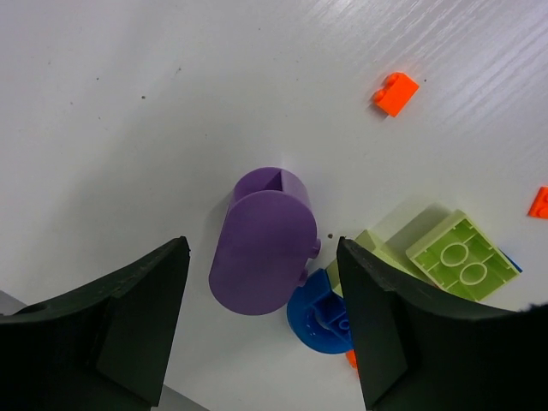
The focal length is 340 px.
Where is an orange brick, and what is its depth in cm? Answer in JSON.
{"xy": [390, 98], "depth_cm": 14.0}
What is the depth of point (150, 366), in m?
0.10
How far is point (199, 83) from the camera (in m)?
0.14
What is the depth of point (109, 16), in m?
0.13
